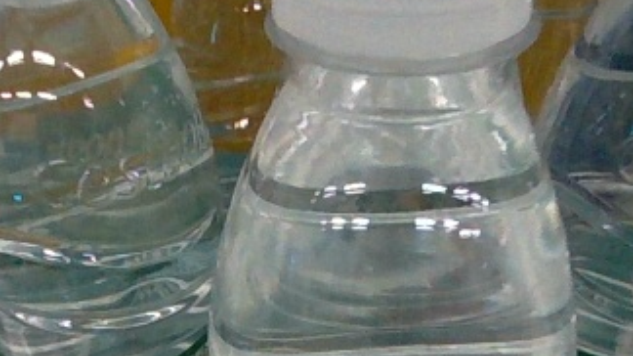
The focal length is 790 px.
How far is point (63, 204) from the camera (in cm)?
16.2
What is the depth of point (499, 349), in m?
0.106
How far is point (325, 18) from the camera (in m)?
0.087
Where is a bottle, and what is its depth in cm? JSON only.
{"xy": [393, 329], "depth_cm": 10.2}
